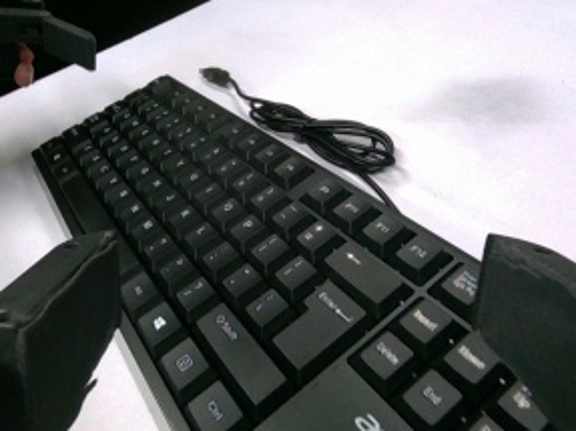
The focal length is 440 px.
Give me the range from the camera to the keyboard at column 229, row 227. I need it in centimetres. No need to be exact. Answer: 22 centimetres
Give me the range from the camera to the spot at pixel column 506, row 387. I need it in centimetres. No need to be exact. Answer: 14 centimetres
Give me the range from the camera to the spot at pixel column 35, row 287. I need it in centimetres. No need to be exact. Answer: 7 centimetres
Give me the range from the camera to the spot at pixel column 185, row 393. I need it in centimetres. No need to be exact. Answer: 16 centimetres
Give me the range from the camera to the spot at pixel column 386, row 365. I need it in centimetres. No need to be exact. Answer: 15 centimetres
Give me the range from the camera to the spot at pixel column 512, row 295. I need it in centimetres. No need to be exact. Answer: 8 centimetres
